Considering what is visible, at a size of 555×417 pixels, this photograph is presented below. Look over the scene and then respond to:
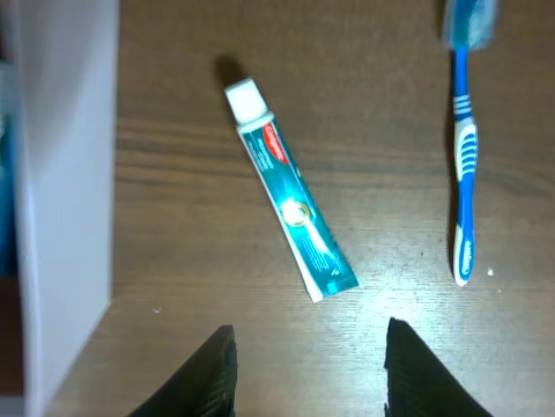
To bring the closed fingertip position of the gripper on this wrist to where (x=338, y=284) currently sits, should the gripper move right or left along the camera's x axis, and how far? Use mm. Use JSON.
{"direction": "right", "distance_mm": 34}

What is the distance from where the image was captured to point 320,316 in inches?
10.41

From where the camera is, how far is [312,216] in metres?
0.220

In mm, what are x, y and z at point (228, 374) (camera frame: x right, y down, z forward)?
(-12, 40, 91)

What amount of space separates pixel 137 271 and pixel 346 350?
0.158 m

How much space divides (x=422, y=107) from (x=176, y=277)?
0.615 feet

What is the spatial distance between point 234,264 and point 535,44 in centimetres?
22.9

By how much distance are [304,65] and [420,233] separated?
132mm

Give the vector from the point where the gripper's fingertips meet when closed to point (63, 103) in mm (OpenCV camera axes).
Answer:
(-87, -75, 53)

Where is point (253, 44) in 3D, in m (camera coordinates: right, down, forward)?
(-0.013, -0.089, 0.204)

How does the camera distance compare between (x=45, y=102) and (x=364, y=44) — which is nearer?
(x=45, y=102)

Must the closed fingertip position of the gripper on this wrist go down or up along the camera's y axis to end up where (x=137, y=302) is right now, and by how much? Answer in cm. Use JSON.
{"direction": "down", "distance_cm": 2.7}

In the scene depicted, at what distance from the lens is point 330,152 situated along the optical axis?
8.91 inches

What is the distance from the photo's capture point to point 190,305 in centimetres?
25.4

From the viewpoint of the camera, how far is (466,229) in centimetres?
24.2

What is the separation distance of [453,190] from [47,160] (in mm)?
224

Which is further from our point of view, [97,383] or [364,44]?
[97,383]

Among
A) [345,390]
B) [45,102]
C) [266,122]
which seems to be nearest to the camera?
[45,102]

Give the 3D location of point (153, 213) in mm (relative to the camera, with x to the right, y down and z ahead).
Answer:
(-75, 3, 231)

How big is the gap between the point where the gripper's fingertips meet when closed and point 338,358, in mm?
203

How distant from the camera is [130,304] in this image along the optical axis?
25.0cm

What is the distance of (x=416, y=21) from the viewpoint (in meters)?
0.206

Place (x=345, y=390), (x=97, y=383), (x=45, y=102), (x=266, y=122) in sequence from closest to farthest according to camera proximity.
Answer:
(x=45, y=102)
(x=266, y=122)
(x=97, y=383)
(x=345, y=390)

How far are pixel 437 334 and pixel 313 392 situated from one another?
105 millimetres

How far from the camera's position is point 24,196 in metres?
0.132

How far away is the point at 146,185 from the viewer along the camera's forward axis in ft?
0.740

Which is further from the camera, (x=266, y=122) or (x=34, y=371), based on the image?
(x=266, y=122)
